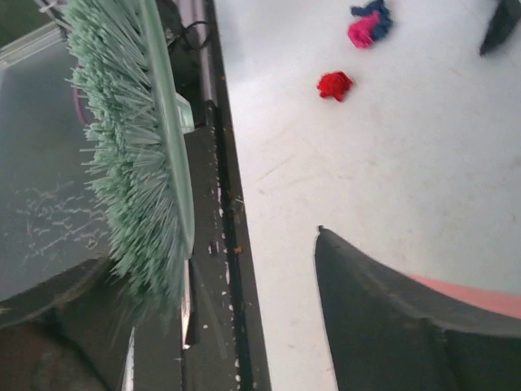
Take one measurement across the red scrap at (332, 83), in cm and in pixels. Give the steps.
Physical span ≈ 3.7 cm
Edges: (319, 81), (350, 88)
Span in the image = √((350 - 319)² + (88 - 81)²) = 32 px
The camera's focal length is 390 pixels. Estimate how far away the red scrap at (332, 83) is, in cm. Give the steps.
Distance = focal length × physical span / span in the image = 390 × 3.7 / 32 = 45.1 cm
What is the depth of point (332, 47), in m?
0.502
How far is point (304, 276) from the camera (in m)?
0.389
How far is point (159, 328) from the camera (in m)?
0.421
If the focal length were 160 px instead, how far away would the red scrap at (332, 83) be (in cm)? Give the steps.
Distance = focal length × physical span / span in the image = 160 × 3.7 / 32 = 18.5 cm
